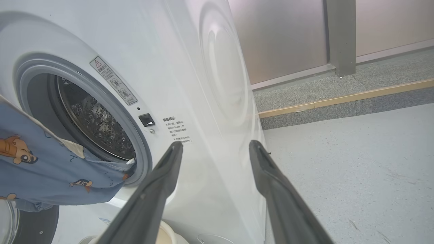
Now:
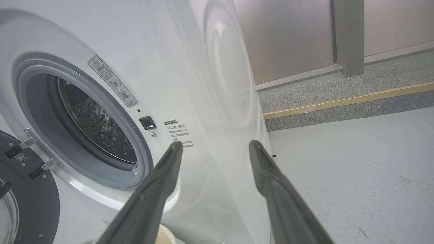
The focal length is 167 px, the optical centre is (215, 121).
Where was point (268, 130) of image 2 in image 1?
[263, 128]
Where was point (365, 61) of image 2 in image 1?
[356, 61]
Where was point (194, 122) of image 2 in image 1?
[191, 119]
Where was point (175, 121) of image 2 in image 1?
[173, 118]
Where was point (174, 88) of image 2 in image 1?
[172, 87]
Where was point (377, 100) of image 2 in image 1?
[368, 98]
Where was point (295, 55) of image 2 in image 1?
[290, 55]
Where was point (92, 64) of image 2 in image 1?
[93, 64]
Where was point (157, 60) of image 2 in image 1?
[157, 61]
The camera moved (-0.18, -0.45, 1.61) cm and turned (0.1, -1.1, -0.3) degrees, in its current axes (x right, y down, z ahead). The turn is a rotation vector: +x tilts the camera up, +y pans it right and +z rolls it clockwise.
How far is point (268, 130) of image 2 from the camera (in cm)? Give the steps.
Match in image 1: (263, 128)
Lens distortion: small
Corrected for the turn = (263, 128) rotated by (-0.1, 1.1, 0.3) degrees = (266, 129)
Shift in x = 266 − 268 = -2 px, too small to triangulate
Estimated depth ≈ 90.8 cm
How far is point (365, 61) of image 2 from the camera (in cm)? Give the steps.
Match in image 1: (356, 61)
Lens distortion: too large to triangulate
Estimated depth ≈ 89.0 cm
